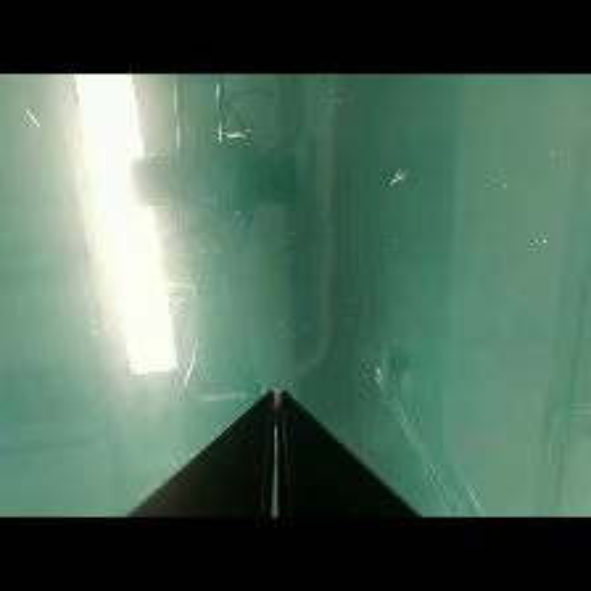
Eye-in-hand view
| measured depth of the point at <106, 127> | 28.8 cm |
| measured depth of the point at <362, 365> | 34.2 cm |
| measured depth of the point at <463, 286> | 33.0 cm |
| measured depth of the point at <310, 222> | 31.2 cm |
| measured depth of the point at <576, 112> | 30.3 cm |
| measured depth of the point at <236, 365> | 33.7 cm |
